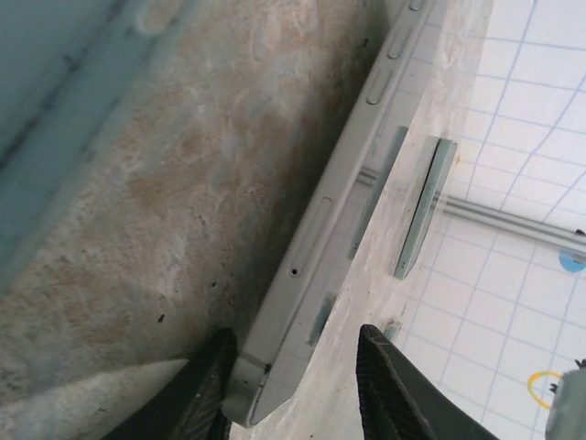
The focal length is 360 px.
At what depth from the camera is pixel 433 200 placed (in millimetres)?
359

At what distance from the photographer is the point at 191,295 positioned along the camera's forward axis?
0.077 metres

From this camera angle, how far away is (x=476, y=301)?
29.31 inches

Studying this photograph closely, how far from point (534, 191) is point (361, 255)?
0.606 metres

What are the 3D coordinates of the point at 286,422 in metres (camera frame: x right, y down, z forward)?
(-0.003, 0.104, 0.185)

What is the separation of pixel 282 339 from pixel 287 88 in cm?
5.8

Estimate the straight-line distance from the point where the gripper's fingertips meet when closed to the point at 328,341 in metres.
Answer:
0.121

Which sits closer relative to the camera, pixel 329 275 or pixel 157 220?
pixel 157 220

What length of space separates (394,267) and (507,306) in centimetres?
51.6

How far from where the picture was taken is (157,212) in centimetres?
6.1

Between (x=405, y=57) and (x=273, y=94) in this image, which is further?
(x=405, y=57)

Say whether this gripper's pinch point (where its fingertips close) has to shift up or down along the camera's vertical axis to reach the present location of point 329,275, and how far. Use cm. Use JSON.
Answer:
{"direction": "up", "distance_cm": 1.9}

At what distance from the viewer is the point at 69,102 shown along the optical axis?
4.2 centimetres

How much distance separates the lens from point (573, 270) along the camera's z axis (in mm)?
714

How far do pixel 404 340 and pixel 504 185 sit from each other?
36.9 centimetres

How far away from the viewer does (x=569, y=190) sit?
607 millimetres

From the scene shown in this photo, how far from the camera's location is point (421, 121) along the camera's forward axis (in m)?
0.235

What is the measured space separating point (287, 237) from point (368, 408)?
5.1cm

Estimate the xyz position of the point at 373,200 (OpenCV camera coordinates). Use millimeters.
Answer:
(22, -6, 99)

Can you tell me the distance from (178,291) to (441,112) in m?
0.287

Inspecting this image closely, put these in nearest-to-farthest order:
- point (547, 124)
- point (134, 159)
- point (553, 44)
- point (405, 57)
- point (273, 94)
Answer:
point (134, 159)
point (273, 94)
point (405, 57)
point (553, 44)
point (547, 124)

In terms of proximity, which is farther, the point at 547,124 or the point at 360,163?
the point at 547,124

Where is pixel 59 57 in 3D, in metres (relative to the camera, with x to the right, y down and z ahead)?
(-0.026, -0.018, 0.040)

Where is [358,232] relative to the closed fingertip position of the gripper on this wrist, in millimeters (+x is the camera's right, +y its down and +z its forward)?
(16, -30, 0)

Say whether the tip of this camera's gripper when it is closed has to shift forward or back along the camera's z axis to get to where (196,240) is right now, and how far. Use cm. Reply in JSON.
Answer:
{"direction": "back", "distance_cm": 2.3}

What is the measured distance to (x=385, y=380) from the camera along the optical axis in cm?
6.8

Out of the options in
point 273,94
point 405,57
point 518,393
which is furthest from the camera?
point 518,393
